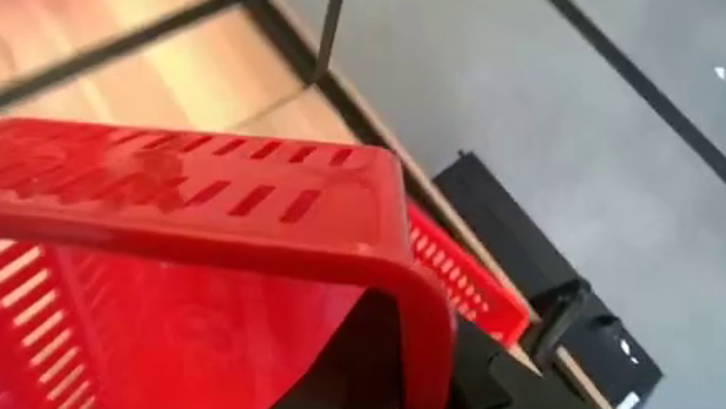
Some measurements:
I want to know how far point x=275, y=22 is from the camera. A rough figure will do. 465 mm
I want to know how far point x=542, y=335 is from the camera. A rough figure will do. 416 mm
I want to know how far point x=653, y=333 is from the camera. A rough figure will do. 1342 mm
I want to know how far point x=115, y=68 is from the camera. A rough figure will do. 442 mm
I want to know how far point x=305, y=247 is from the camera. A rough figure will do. 65 mm
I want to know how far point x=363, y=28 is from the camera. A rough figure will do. 1481 mm
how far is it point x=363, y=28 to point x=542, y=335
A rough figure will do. 1223 mm
